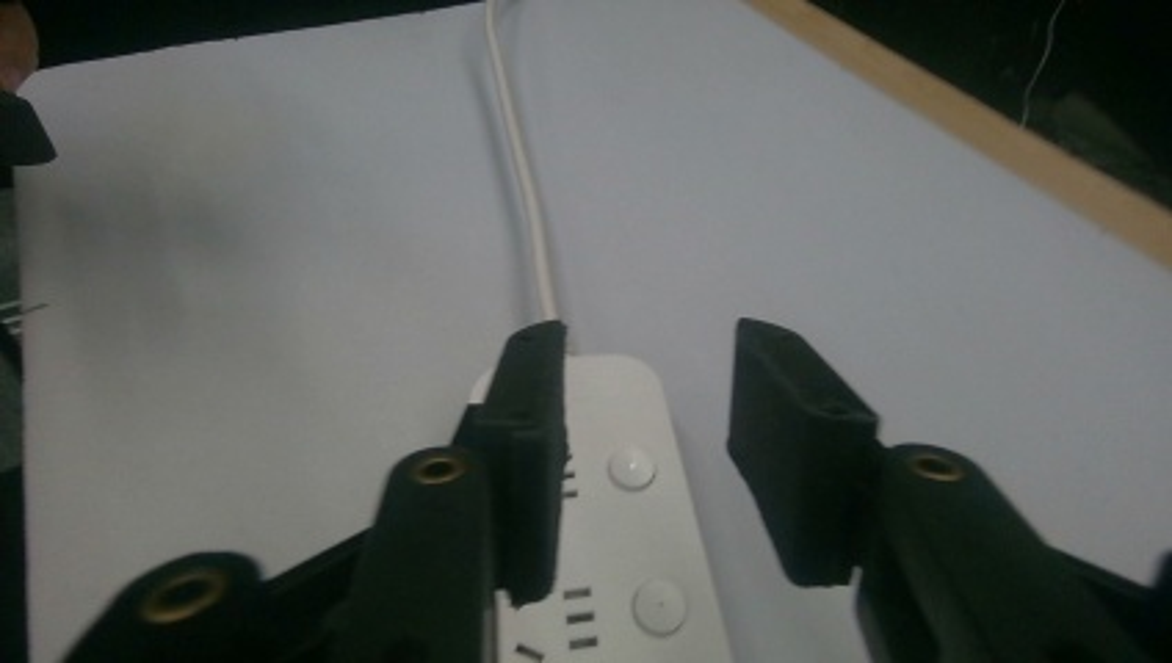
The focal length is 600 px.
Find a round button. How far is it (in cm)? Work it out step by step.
Pixel: (662, 603)
Opposite edges: (634, 607), (684, 607)
Size in the image = 684 − 634 = 50 px
Real size ≈ 1.4 cm
Distance = focal length × real size / size in the image = 600 × 1.4 / 50 = 16.8 cm
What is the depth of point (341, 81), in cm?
38.1
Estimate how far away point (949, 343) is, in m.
0.275
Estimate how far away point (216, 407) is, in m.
0.229
